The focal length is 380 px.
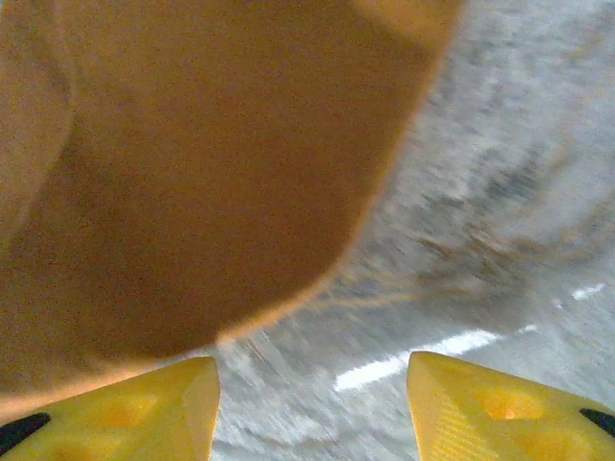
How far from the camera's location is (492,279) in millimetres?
95

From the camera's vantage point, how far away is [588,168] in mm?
80

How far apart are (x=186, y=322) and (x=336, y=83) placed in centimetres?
9.5

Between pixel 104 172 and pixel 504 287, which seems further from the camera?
pixel 104 172

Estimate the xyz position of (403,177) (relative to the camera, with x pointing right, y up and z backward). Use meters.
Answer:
(0.024, 0.013, -0.094)

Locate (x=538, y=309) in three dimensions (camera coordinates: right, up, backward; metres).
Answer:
(0.058, -0.020, -0.094)

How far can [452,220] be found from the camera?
0.09 m

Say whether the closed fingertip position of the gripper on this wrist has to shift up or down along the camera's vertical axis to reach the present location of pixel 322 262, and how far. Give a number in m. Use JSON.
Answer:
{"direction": "up", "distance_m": 0.026}

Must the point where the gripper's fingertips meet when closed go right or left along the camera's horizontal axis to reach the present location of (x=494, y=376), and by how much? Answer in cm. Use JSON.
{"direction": "right", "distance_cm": 3.6}

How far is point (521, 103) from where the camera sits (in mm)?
80

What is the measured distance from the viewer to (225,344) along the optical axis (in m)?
0.14

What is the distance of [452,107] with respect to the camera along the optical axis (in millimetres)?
85

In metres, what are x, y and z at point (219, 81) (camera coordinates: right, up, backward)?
(-0.024, 0.040, -0.100)

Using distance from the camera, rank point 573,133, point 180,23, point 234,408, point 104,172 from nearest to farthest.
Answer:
point 573,133
point 180,23
point 104,172
point 234,408

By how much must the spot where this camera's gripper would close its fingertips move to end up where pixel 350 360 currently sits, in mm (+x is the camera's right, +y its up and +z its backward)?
(12, -6, -26)

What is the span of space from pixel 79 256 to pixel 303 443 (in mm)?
109

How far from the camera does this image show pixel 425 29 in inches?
3.19

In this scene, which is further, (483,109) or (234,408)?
(234,408)

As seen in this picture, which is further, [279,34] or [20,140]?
[20,140]

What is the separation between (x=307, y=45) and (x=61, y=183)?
10.0cm

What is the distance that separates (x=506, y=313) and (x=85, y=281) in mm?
143

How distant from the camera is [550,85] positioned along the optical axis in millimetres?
77

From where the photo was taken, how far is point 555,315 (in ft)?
0.30

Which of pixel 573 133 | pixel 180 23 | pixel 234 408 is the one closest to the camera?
pixel 573 133

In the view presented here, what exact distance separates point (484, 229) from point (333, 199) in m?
0.04

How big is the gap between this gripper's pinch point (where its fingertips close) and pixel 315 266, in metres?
0.03

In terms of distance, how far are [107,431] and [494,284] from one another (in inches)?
3.52
